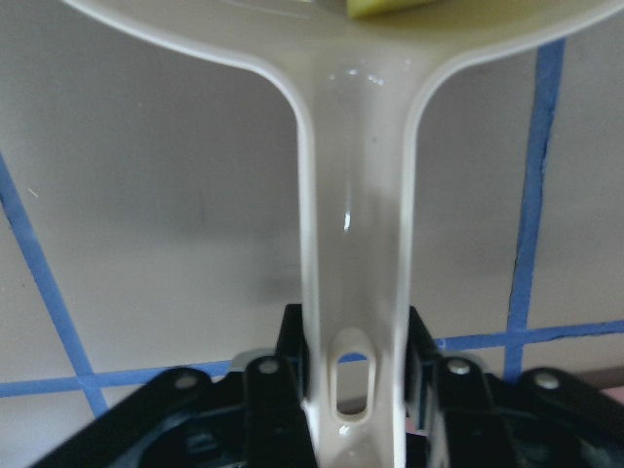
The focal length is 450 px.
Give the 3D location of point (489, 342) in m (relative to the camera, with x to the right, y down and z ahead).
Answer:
(0.089, 0.056, 0.230)

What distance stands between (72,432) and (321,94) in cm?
22.4

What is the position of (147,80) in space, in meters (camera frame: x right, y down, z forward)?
(-0.064, -0.058, 0.172)

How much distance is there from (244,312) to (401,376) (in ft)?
0.33

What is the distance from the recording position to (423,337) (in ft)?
0.43

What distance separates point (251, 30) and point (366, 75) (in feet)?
0.12

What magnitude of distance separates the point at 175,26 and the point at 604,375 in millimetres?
263

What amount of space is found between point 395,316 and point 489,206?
9.2 cm

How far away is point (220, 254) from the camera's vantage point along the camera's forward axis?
0.679 feet

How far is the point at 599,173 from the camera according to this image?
20.0 centimetres

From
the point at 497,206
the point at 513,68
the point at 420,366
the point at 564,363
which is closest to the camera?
the point at 420,366

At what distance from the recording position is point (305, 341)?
0.14 m

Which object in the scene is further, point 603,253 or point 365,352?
point 603,253

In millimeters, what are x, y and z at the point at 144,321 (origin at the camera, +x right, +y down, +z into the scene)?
(-83, 43, 218)

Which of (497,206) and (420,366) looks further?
(497,206)

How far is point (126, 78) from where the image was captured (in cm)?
17.1

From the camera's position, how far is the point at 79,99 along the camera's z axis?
0.571 ft

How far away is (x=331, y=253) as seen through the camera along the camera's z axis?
14.9cm

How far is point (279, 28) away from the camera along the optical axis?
137 millimetres

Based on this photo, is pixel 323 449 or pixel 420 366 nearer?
pixel 420 366

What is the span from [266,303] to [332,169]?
0.309 ft

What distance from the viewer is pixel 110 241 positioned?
0.665ft

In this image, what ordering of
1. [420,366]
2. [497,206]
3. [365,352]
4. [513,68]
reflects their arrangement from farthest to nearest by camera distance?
[497,206] > [513,68] > [365,352] > [420,366]
